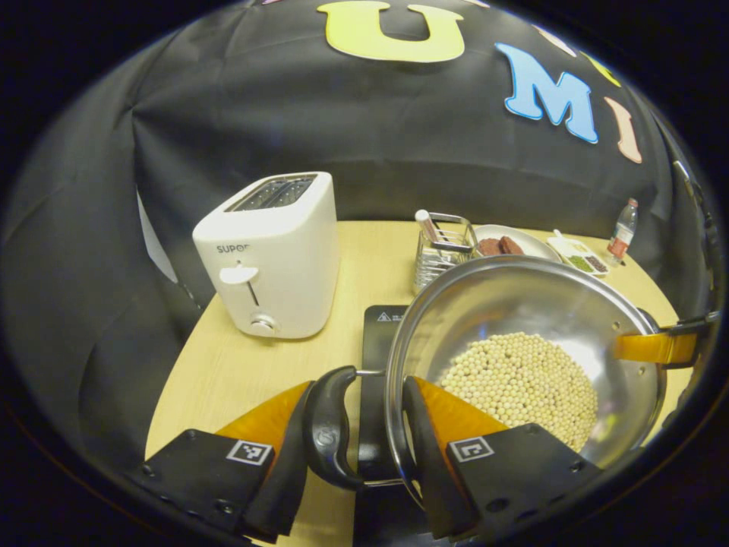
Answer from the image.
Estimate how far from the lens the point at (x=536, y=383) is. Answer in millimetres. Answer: 168 millimetres from the camera.
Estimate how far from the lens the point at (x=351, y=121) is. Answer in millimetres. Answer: 417 millimetres from the camera.
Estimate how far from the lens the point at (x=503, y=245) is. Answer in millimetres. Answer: 454 millimetres from the camera.
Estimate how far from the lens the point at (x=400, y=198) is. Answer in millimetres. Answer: 538 millimetres from the camera.
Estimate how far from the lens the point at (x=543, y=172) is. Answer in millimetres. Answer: 456 millimetres from the camera.
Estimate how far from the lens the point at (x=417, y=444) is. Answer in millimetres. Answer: 70 millimetres from the camera.
